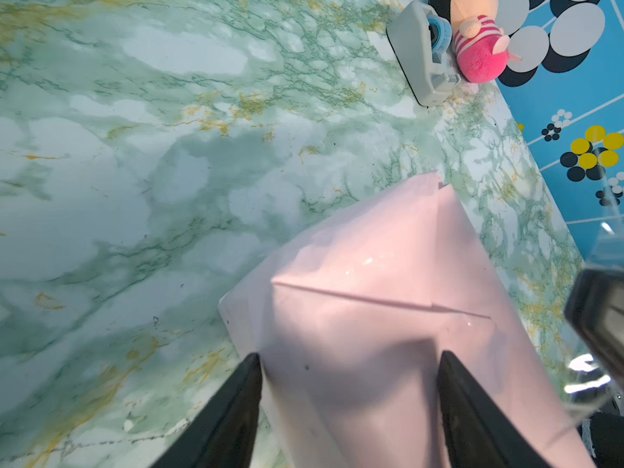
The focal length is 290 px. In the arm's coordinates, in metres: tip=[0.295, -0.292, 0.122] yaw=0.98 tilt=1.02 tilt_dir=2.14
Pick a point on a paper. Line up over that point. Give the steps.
Paper: pixel (386, 296)
Going straight down, the gripper lands at: (345, 368)
Gap right in the image: about 0.004 m
Gap up in the image: about 0.019 m
Image right, in the arm's axes = (cos(yaw), sin(yaw)) = (cos(0.98), sin(0.98)) = (0.557, 0.830)
Image up, in the arm's axes = (-sin(yaw), cos(yaw)) = (-0.830, 0.557)
Move = gap right * image right + gap up * image up = 0.004 * (0.557, 0.830) + 0.019 * (-0.830, 0.557) = (-0.014, 0.014) m
New position = tip + move = (0.295, -0.292) + (-0.014, 0.014) = (0.281, -0.278) m
Distance to move = sqrt((-0.014)^2 + 0.014^2) = 0.01980 m
Lined up before moving (within 0.02 m)? 0.01980 < 0.02, so yes
